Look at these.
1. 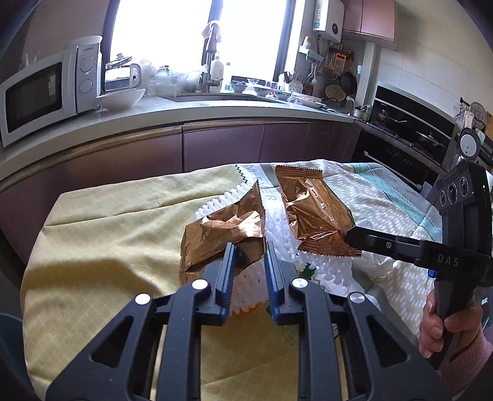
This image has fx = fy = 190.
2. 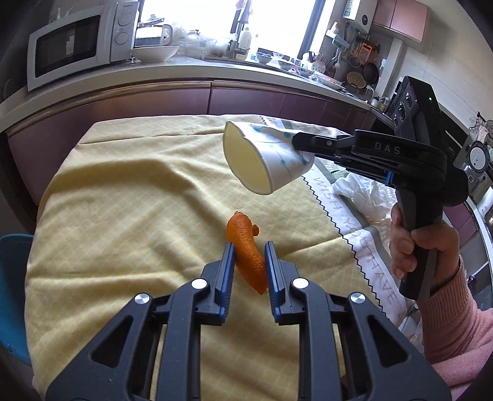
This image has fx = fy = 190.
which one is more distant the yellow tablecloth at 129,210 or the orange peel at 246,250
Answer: yellow tablecloth
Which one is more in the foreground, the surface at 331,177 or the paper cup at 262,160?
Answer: paper cup at 262,160
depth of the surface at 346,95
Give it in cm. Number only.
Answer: 97.2
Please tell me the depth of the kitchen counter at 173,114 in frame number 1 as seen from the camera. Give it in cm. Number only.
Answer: 45.5
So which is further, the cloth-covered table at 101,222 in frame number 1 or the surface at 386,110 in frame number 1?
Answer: surface at 386,110 in frame number 1
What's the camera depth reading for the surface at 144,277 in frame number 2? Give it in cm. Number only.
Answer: 12.4
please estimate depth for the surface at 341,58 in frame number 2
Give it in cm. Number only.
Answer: 128.6
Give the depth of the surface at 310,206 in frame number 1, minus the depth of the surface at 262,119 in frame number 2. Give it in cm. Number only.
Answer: -22.2
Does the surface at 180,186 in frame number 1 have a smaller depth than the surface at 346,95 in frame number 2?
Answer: yes
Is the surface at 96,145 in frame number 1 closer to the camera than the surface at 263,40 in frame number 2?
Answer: yes
